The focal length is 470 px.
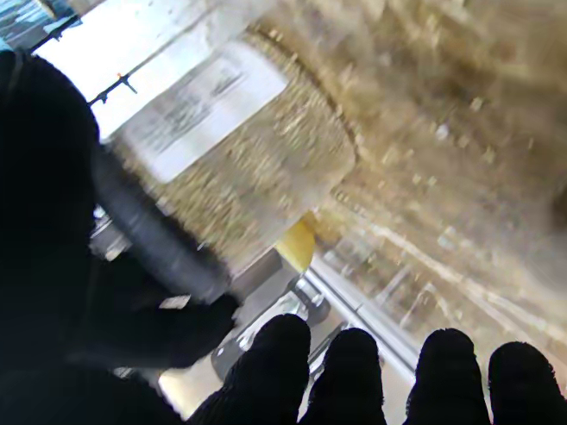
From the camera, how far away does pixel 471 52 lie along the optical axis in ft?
0.34

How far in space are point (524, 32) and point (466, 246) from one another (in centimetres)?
11.5

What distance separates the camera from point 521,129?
0.11 meters

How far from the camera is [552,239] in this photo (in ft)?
0.43

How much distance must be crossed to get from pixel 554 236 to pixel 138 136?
0.480ft

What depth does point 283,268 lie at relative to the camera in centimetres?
91.9

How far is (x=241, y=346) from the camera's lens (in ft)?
2.79

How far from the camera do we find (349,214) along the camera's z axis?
29.6 cm

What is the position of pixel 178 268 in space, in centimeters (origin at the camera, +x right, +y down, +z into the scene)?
(-3.9, 2.1, 18.4)

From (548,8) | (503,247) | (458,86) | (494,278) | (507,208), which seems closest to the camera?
(548,8)

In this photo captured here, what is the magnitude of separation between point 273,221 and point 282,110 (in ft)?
0.15

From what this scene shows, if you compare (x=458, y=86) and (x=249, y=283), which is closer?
(x=458, y=86)

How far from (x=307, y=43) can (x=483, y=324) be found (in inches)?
6.94

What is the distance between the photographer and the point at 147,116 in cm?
18.5

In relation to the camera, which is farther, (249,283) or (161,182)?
(249,283)

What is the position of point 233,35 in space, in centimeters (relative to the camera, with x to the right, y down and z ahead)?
(-2.2, -8.1, 21.4)

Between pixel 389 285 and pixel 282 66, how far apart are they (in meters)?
0.22

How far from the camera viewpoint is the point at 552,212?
0.12 m

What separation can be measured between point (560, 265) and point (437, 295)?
0.14 m

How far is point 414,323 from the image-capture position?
0.40m

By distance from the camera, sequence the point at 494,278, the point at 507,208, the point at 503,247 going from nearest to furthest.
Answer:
the point at 507,208, the point at 503,247, the point at 494,278

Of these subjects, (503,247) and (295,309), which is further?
(295,309)

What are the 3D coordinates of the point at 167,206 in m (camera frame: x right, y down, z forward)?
(-0.042, -0.003, 0.178)
